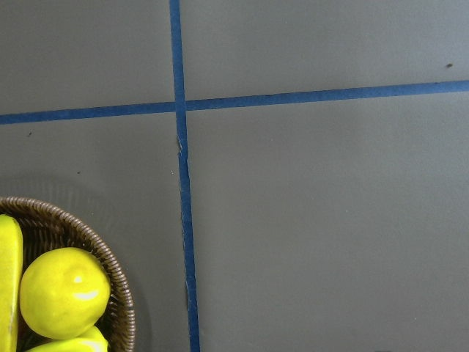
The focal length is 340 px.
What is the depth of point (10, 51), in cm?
34.8
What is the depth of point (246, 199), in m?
0.339
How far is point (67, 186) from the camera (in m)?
0.350
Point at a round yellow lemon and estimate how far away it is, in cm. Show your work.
Location: (65, 292)
Edges: (38, 256), (87, 329)
Size in the image = √((87 - 38)² + (329 - 256)²) = 88 px
Actual size ≈ 7.5 cm
Distance = focal length × actual size / size in the image = 340 × 7.5 / 88 = 29.0 cm
